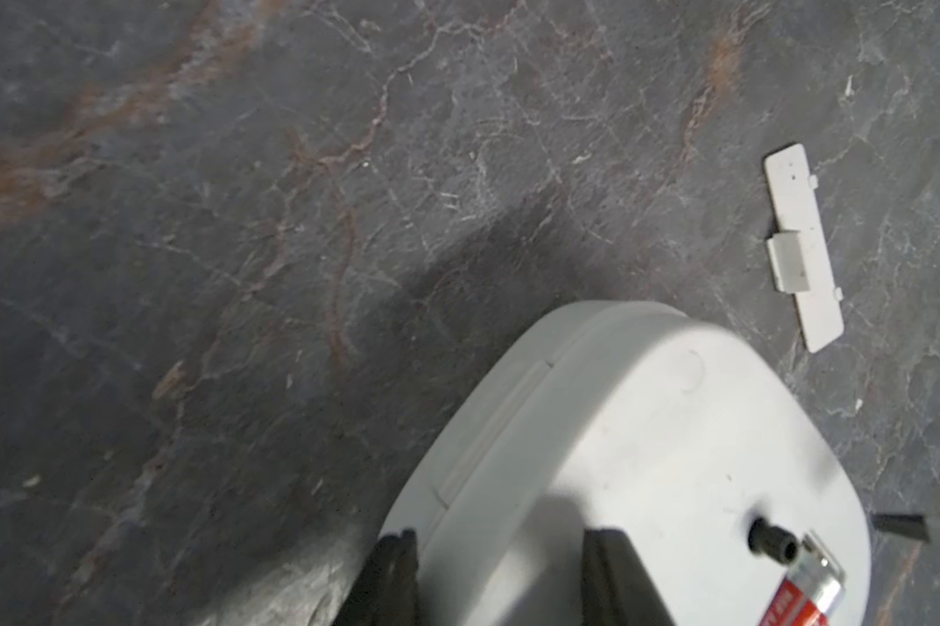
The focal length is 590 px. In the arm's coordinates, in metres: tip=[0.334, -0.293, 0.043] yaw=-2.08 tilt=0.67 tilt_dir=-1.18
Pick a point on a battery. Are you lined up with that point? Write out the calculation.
Battery: pixel (813, 580)
Spot straight below the gripper: (491, 572)
Error right in the picture ≈ 0.075 m
Error up in the picture ≈ -0.017 m
Picture right, in the arm's axes = (cos(yaw), sin(yaw)) = (cos(-2.08), sin(-2.08)) = (-0.487, -0.873)
Picture up, in the arm's axes = (-sin(yaw), cos(yaw)) = (0.873, -0.487)
Move = error right × picture right + error up × picture up = 0.075 × (-0.487, -0.873) + (-0.017) × (0.873, -0.487) = (-0.051, -0.057) m
Goal = tip + move = (0.334, -0.293) + (-0.051, -0.057) = (0.283, -0.350) m
Distance to move = √((-0.051)² + (-0.057)²) = 0.076 m
Lined up (within 0.02 m)? 0.076 ≥ 0.02, so no
